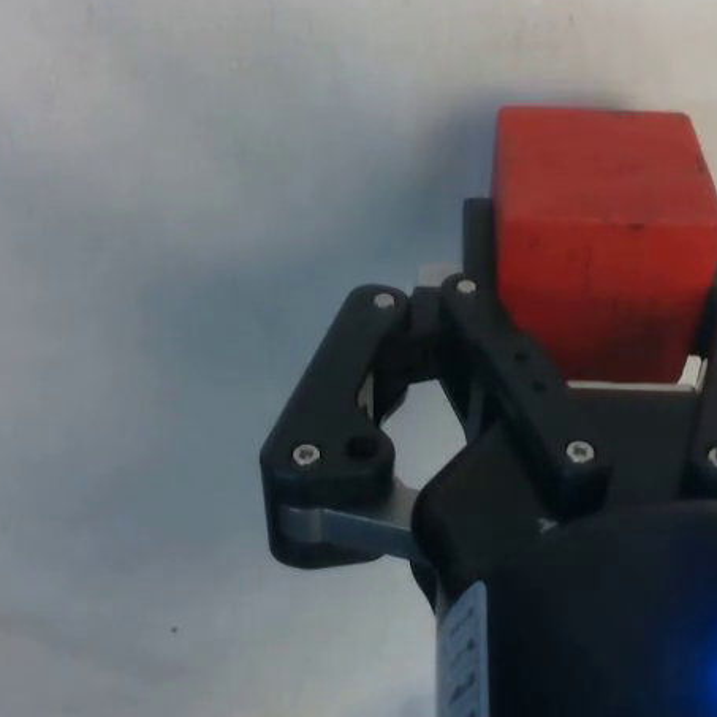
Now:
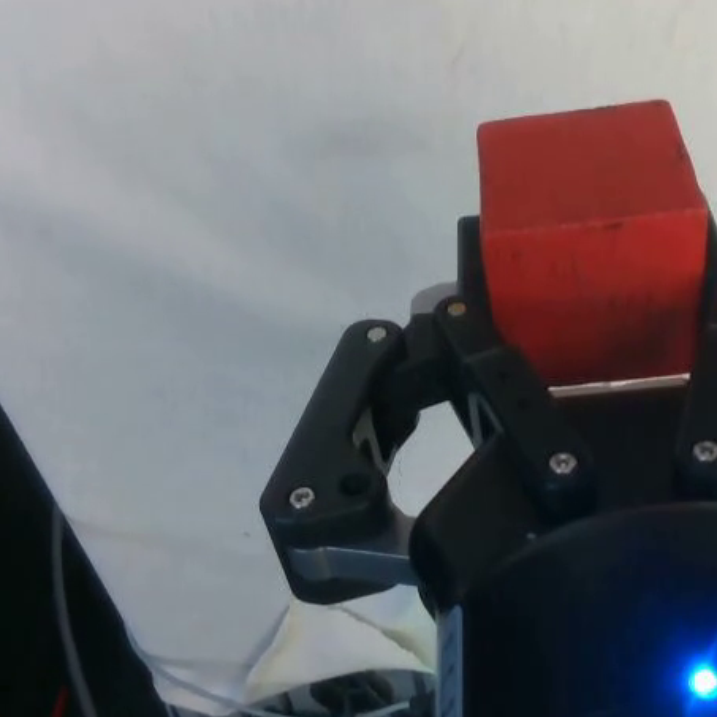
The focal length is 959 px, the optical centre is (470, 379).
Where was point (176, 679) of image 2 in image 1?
out of view
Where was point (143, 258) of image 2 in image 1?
[91, 194]
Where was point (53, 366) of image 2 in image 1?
out of view
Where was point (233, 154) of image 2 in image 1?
[308, 24]
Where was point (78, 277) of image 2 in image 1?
out of view
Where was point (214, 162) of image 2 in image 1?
[267, 34]
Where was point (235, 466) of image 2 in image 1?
[179, 539]
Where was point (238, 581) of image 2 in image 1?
[146, 688]
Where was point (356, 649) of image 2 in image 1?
out of view
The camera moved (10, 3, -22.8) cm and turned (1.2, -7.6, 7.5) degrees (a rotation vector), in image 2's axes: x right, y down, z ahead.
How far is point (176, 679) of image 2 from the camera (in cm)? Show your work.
Same point in image 1: out of view, so can't triangulate
Depth by eye ~ 81.9 cm
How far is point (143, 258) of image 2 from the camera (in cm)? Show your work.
Same point in image 1: (91, 194)
Lens distortion: small
With the camera's turn undone = (91, 194) rotated by (-1.2, 7.6, -7.5) degrees = (214, 263)
Shift in x = 214 - 143 = 71 px
Pixels from centre = 214 - 470 = -256 px
Depth = (focal length * move right - pixels from centre * move ahead) / shift = (959 * 10 - (-256) * (-22.8)) / 71 = (9590 - 5836.8) / 71 = 3753.2 / 71 = 52.9 cm
